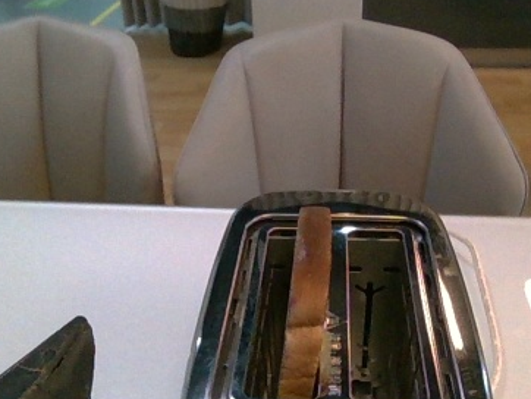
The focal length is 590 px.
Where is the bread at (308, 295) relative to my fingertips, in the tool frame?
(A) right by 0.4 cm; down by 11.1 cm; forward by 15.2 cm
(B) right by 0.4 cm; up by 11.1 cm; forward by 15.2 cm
(A)
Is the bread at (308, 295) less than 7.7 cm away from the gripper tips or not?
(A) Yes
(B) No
(B)
